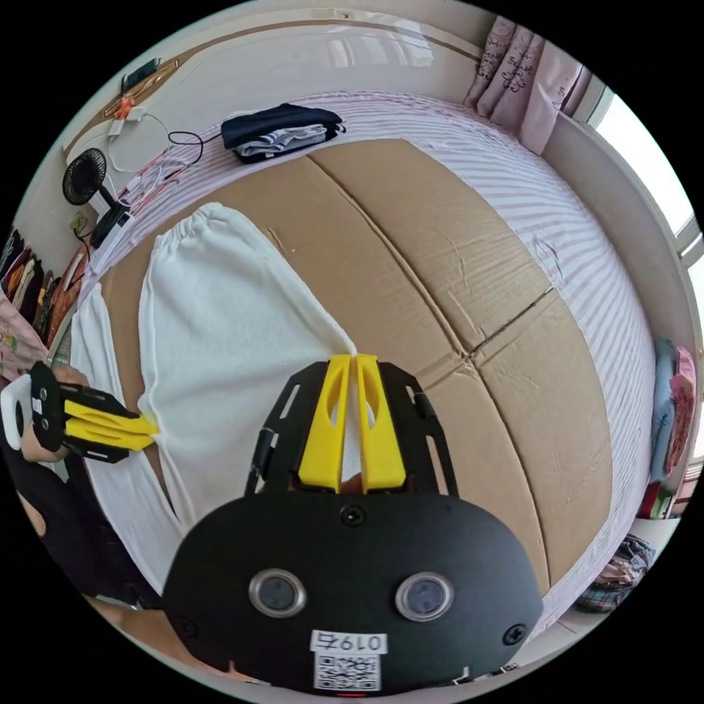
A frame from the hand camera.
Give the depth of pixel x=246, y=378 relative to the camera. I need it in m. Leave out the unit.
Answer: 0.246
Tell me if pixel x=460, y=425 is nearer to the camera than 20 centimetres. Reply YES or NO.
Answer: NO
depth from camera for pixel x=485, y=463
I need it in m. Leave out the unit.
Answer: 0.249
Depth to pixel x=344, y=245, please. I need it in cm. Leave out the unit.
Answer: 32.5
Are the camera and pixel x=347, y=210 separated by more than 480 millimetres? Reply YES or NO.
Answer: NO
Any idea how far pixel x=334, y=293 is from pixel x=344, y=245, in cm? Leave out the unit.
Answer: 10.0
